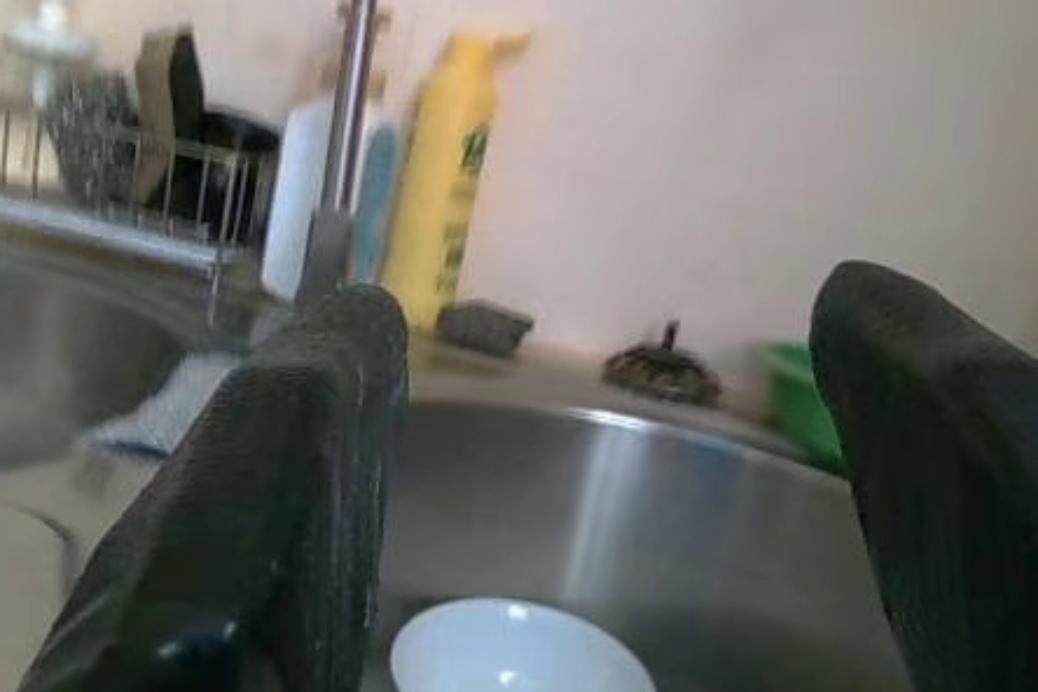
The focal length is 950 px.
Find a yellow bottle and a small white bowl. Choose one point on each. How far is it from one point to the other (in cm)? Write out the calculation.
Yellow bottle: at (440, 185), depth ≈ 60.6 cm
Small white bowl: at (522, 683), depth ≈ 48.3 cm
Difference across the image ≈ 26.8 cm
Depth difference = 60.6 − 48.3 = 12.3 cm
Straight-line distance = √(difference across the image² + depth difference²) = √(26.8² + 12.3²) = 29.5 cm
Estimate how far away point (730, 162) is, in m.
0.630
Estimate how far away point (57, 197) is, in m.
0.622
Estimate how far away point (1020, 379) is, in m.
0.071
